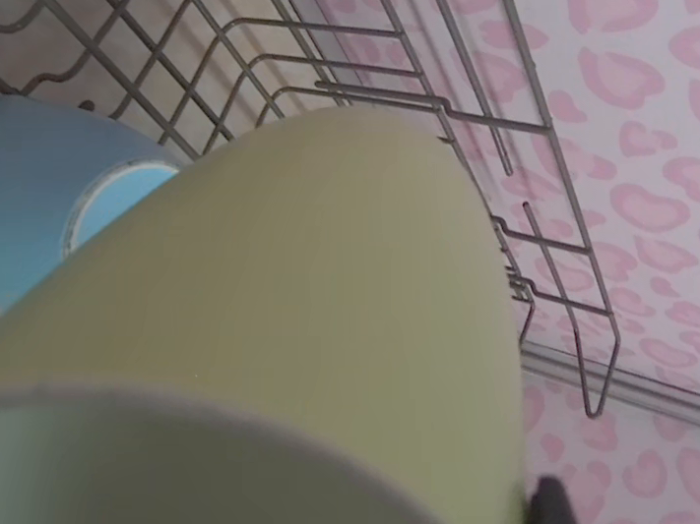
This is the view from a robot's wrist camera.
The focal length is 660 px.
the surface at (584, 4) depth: 40.3 cm
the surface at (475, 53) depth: 50.2 cm
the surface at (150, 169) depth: 26.6 cm
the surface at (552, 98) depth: 50.1 cm
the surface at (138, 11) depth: 39.9 cm
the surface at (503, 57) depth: 48.9 cm
